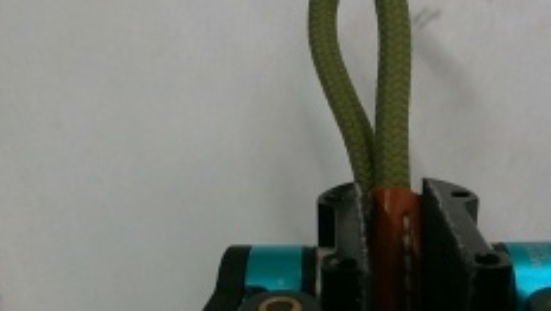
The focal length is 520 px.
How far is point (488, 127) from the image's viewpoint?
14.4cm

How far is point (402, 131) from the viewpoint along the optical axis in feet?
0.363

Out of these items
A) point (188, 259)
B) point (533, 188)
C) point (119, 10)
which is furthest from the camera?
point (119, 10)

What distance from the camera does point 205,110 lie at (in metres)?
0.175

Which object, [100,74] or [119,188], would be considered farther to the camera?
[100,74]

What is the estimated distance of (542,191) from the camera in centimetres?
13.2

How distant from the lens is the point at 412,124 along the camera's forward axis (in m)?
0.152

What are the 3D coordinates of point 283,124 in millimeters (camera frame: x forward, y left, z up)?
(165, -3, 9)

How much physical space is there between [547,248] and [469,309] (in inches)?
0.74

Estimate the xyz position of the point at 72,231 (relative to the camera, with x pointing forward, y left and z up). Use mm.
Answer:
(172, 64, -25)

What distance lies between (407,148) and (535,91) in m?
0.060

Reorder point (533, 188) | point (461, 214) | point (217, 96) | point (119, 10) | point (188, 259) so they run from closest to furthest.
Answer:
point (461, 214)
point (533, 188)
point (188, 259)
point (217, 96)
point (119, 10)

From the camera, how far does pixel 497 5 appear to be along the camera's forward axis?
15.9 cm

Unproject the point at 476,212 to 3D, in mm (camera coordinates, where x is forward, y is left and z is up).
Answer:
(93, -38, -11)

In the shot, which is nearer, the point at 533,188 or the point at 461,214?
the point at 461,214

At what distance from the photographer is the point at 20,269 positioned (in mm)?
172

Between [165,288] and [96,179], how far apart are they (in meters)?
0.046

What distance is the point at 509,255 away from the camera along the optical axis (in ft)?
0.261

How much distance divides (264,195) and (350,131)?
4.4 centimetres

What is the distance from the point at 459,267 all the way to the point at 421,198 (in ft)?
0.102

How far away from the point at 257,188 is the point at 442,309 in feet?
0.273

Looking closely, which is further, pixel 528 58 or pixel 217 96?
pixel 217 96

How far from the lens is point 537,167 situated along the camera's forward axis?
135 mm
